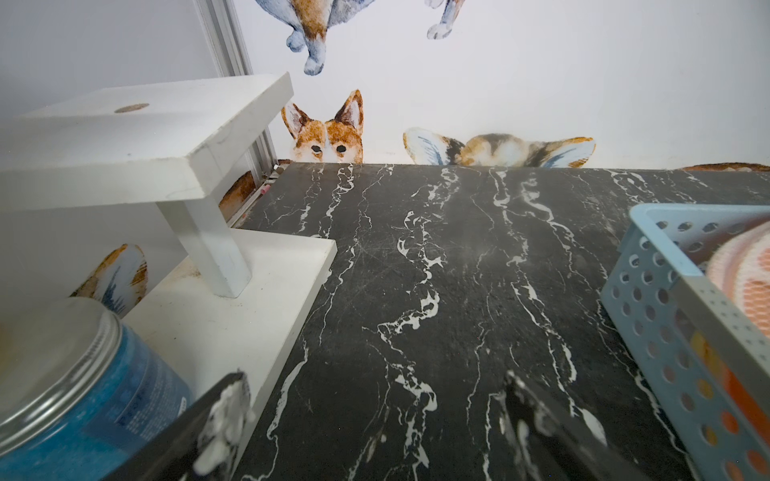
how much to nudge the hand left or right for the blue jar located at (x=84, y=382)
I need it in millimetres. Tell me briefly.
Maybe 116 mm to the left.
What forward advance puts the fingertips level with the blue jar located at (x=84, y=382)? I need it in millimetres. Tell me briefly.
I'd say 8 mm.
